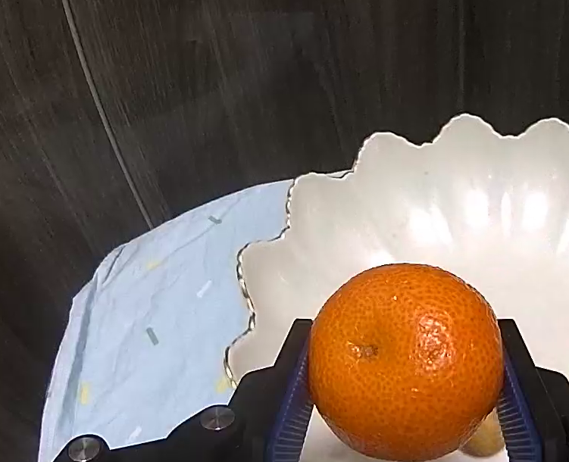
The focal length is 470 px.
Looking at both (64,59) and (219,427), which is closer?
(219,427)

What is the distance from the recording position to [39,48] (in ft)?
0.986

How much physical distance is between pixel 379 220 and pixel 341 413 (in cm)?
20.6

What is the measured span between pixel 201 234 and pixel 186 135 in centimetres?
10.4

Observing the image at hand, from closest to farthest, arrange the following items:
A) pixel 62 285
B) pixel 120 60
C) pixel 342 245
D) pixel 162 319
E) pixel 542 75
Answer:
pixel 342 245, pixel 162 319, pixel 120 60, pixel 62 285, pixel 542 75

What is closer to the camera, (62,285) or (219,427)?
(219,427)

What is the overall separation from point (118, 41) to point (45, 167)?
0.383 ft

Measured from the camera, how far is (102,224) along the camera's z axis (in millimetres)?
406

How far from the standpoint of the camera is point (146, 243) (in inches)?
14.43

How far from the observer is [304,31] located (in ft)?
1.371

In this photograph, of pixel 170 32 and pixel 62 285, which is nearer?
pixel 170 32

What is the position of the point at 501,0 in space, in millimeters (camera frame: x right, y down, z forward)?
(242, -274, 453)

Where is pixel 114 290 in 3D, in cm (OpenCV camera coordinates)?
(-12.9, 4.4, 33.2)

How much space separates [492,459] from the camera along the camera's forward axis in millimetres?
188

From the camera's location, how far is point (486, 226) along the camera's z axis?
0.285 meters

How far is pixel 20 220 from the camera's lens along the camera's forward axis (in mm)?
356

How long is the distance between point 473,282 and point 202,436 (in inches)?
9.21

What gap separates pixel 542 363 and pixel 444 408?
174 millimetres

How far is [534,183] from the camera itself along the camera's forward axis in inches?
10.83

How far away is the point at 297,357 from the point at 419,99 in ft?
1.696

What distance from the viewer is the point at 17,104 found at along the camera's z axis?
0.312 meters

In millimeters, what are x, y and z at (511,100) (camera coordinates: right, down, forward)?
(281, -167, 521)

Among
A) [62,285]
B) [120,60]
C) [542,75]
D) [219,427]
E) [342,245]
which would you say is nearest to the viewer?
[219,427]
